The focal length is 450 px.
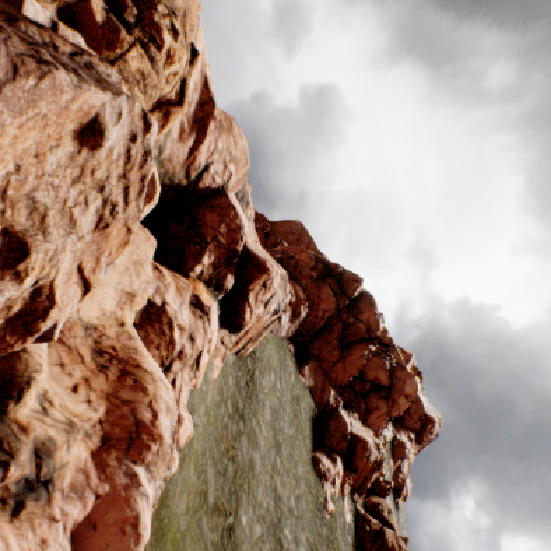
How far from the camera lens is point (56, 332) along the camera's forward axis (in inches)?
364

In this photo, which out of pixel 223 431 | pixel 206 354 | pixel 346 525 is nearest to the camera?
pixel 206 354

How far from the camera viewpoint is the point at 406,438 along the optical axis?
226 ft

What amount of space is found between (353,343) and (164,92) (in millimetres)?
40403

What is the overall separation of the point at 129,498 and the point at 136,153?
29.9 ft

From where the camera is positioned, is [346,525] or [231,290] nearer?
[231,290]

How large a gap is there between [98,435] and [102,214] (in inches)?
258

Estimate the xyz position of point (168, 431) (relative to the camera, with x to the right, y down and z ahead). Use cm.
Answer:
(-345, 505, 1375)

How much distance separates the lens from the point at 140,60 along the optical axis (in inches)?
565

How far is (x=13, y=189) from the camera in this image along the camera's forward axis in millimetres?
7106

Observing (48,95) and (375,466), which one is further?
(375,466)

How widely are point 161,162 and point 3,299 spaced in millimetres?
15158

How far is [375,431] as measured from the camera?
6081cm

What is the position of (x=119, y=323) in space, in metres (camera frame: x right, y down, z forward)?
(-5.51, 1.75, 15.42)

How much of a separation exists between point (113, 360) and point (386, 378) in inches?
2055

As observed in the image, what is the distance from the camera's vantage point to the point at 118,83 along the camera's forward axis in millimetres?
9793

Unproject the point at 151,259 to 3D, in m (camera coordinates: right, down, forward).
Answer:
(-5.72, -0.65, 20.57)

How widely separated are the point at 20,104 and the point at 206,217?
56.4 ft

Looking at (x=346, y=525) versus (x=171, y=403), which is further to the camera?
(x=346, y=525)

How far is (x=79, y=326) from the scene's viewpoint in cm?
1345

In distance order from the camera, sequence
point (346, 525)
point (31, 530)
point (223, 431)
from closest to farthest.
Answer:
1. point (31, 530)
2. point (223, 431)
3. point (346, 525)

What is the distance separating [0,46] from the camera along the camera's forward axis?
6024mm

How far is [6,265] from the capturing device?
24.3ft
